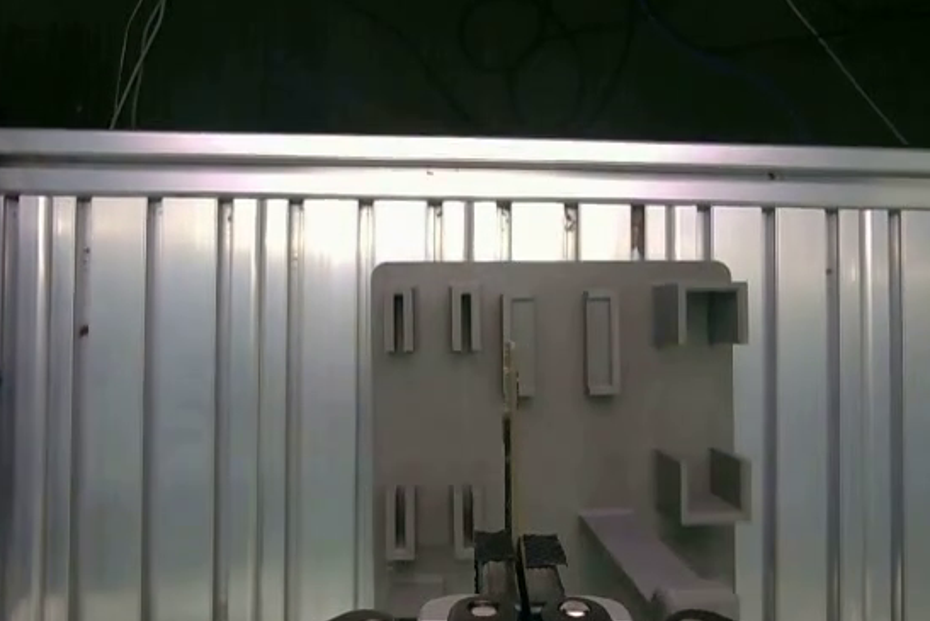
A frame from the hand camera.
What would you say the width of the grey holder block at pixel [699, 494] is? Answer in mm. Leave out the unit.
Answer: 49
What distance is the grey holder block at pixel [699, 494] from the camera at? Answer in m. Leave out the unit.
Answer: 0.380
